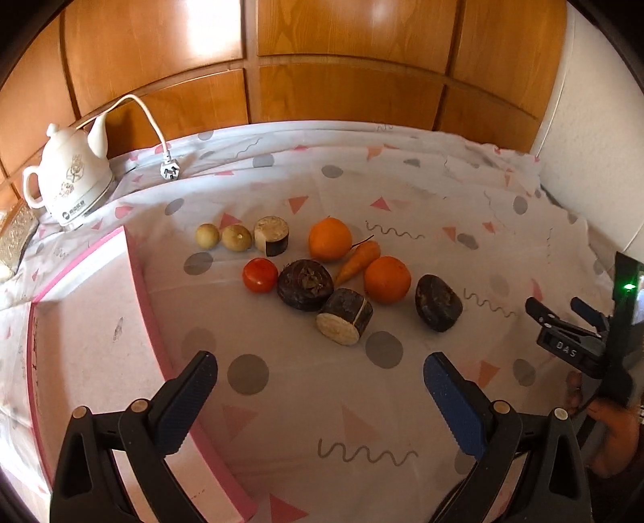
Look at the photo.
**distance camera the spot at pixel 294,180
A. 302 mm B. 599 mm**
A

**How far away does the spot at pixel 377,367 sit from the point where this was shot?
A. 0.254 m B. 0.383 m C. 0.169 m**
C

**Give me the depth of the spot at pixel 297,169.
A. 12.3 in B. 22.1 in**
A

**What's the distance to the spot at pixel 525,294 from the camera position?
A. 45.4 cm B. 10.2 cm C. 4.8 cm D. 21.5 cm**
D

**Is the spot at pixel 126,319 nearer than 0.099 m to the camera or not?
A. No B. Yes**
A

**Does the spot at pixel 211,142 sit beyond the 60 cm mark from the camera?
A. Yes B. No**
B

